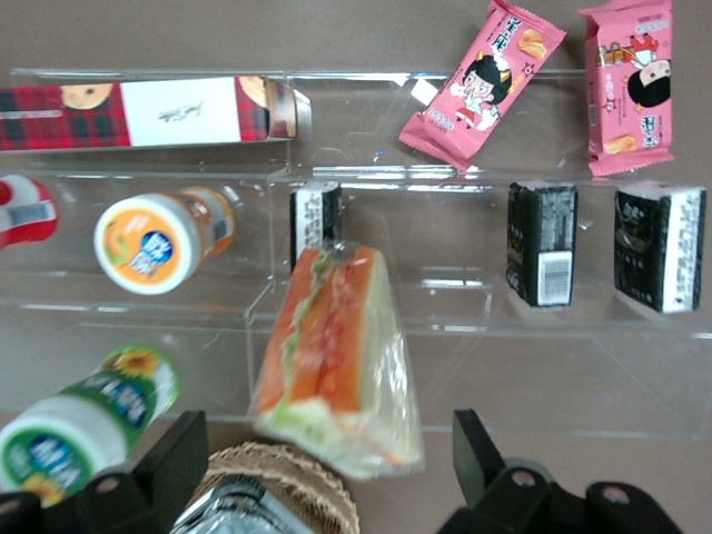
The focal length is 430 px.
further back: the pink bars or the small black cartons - the pink bars
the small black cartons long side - 7 cm
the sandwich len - 12 cm
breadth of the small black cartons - 4 cm
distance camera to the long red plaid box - 27 cm
